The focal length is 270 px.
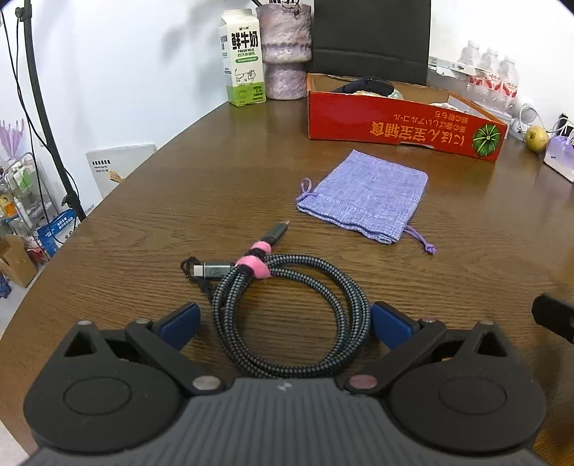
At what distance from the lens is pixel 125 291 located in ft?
0.57

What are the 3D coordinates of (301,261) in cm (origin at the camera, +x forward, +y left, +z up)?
(18.3, -1.1, -1.5)

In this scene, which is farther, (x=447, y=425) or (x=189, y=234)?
(x=189, y=234)

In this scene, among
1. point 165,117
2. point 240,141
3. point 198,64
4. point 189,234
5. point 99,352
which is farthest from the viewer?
point 165,117

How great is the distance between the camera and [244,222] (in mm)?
230

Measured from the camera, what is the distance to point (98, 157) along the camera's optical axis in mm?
913

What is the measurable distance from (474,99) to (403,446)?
0.76 m

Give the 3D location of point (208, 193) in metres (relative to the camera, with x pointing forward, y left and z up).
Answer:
(0.269, 0.080, 0.048)

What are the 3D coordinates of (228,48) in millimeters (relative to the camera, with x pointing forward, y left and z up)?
(456, 124, 408)

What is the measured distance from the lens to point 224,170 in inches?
12.02

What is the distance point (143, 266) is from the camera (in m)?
0.20

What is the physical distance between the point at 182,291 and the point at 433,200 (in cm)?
25.3

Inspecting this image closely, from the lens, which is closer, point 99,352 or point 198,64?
point 99,352

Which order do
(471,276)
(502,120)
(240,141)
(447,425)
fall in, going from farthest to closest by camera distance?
(502,120) > (240,141) > (471,276) > (447,425)

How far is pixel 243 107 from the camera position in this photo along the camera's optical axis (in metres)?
0.54

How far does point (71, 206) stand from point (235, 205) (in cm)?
65.5

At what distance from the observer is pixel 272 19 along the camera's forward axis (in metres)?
0.43

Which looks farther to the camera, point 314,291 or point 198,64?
point 198,64

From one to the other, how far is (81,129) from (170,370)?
1.26 meters

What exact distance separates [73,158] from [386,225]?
1389 millimetres

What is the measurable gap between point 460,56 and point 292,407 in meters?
0.82

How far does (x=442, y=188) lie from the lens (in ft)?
0.89

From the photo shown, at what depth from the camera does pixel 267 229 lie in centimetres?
22.2
